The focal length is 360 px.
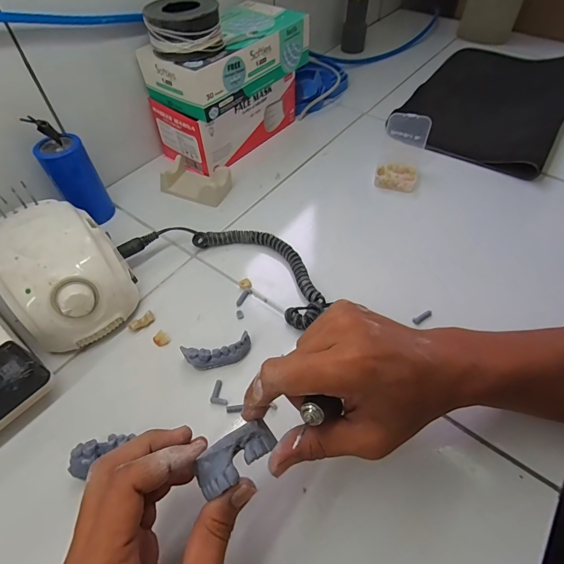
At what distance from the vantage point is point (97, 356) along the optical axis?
1.164ft

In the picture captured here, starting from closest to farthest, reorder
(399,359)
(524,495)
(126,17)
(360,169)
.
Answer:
1. (399,359)
2. (524,495)
3. (126,17)
4. (360,169)

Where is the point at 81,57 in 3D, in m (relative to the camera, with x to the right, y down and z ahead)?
(-0.226, -0.253, 0.404)

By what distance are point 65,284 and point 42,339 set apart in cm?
5.8

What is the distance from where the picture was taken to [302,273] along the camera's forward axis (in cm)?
39.2

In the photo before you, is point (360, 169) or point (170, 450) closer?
point (170, 450)

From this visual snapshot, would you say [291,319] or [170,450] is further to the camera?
[291,319]

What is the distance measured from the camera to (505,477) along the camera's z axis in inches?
11.15

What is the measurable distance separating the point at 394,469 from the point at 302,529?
3.42 inches

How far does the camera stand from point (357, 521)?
0.278 meters

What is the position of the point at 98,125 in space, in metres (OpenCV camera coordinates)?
(-0.235, -0.200, 0.459)

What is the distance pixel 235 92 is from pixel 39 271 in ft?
0.996

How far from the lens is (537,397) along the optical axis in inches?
9.99

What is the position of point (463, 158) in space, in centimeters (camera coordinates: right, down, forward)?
(26.6, -18.0, 52.5)

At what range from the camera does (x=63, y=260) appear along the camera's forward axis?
0.330 m

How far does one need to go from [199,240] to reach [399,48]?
647mm

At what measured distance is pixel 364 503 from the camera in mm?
284

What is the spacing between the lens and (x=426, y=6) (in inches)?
31.82

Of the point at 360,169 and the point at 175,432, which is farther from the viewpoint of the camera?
the point at 360,169

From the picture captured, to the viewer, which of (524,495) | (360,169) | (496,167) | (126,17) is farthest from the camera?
(360,169)

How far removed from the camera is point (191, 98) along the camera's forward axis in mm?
423

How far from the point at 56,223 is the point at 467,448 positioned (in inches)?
16.54

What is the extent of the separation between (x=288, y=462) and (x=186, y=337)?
0.602 ft
